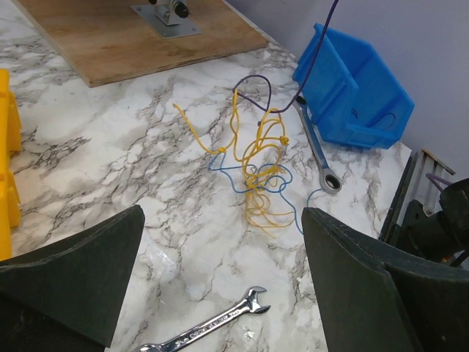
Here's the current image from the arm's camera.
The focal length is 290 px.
**What's the spacing between the jaw tips and the small wrench seen at (330, 182)?**
365 mm

